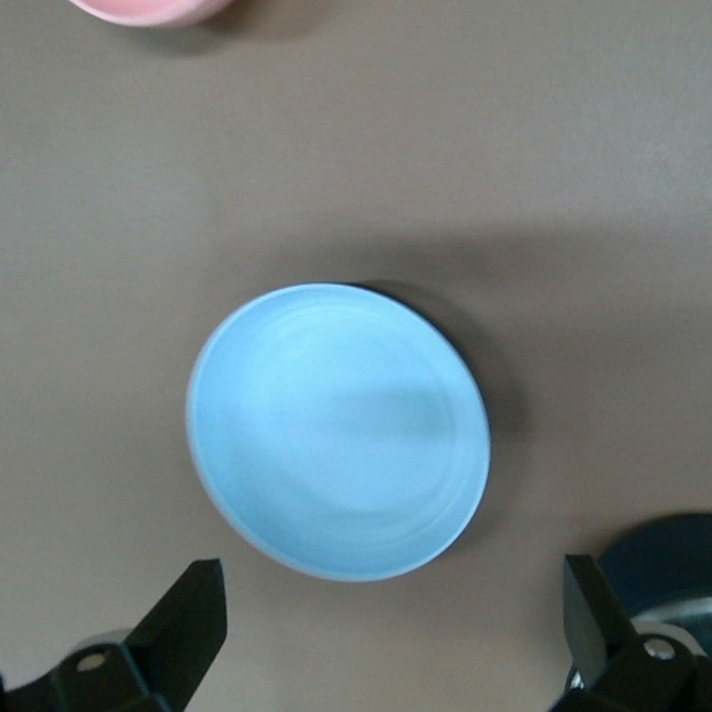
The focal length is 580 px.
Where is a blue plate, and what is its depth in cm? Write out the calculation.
Pixel: (341, 441)
Edge pixels: (227, 320), (449, 542)
Apparent size = √((449 − 227)² + (542 − 320)²) = 314 px
Physical size ≈ 19.6 cm
Distance from the camera = focal length × physical size / apparent size = 580 × 19.6 / 314 = 36.2 cm
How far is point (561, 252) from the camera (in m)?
0.324
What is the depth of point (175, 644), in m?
0.120
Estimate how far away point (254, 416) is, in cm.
39.1
